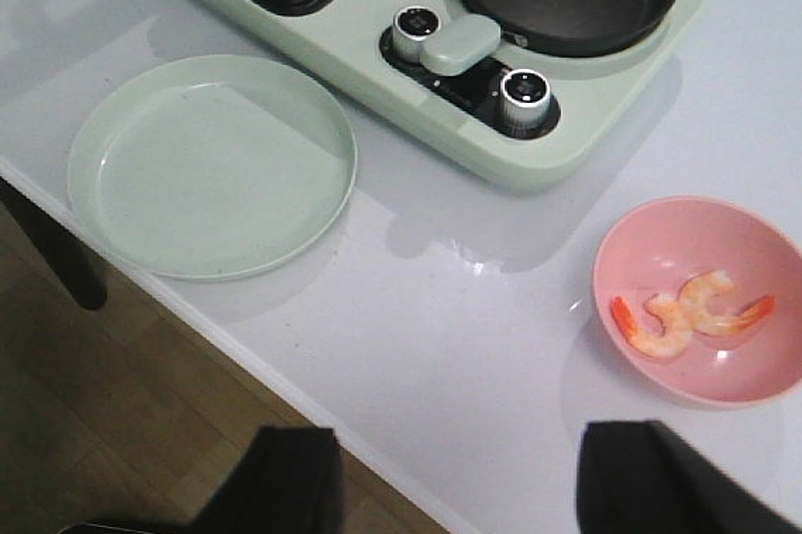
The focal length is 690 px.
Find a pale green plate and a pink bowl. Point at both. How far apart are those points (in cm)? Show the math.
Pale green plate: at (212, 169), depth ~ 47.2 cm
Pink bowl: at (671, 240), depth ~ 43.7 cm
Gap across the image ~ 30.4 cm
Depth gap = 47.2 - 43.7 = 3.5 cm
Straight-line distance = sqrt(gap across the image**2 + depth gap**2) = sqrt(30.4**2 + 3.5**2) = 30.6 cm
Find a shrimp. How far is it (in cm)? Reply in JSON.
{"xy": [668, 345], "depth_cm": 42.6}
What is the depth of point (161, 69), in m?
0.489
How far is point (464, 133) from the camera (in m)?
0.433
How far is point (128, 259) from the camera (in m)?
0.424
